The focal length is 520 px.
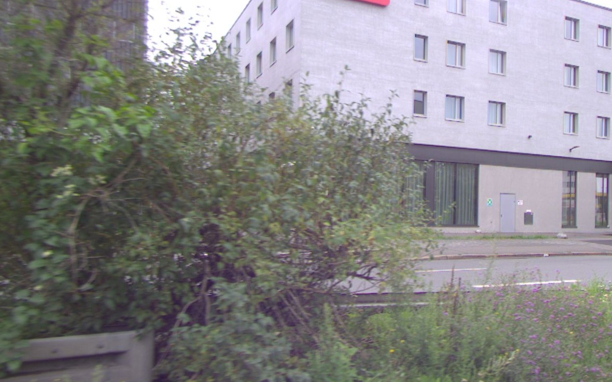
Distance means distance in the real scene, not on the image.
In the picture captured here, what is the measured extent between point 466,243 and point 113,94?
18934mm

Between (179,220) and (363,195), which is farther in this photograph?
(363,195)

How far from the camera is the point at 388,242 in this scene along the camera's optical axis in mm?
3026

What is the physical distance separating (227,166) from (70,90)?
1.14m

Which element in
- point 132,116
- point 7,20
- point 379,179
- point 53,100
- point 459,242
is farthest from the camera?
point 459,242

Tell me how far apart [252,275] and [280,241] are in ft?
1.68

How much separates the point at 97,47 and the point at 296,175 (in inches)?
59.0

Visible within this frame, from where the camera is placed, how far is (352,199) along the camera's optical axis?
13.0ft

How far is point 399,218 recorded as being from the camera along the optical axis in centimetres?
415

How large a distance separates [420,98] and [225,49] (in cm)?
2721

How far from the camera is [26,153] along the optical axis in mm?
3362

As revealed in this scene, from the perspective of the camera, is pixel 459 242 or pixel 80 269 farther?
pixel 459 242

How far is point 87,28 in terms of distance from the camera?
3292 millimetres

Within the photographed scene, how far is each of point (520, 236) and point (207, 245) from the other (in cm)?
2360

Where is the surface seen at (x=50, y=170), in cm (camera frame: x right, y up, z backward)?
(-138, 10, -300)

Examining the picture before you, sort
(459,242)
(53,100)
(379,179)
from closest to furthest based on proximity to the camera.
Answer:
(53,100) → (379,179) → (459,242)

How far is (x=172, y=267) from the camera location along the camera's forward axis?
3.23m

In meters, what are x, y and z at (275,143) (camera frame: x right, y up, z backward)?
(-0.19, 0.30, -3.46)

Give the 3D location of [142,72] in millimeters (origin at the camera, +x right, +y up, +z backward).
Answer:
(-1035, 726, -3489)

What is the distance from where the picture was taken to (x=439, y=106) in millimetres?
30142

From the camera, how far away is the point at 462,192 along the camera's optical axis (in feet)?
181

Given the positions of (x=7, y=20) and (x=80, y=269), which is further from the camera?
(x=7, y=20)

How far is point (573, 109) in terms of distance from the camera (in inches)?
1337
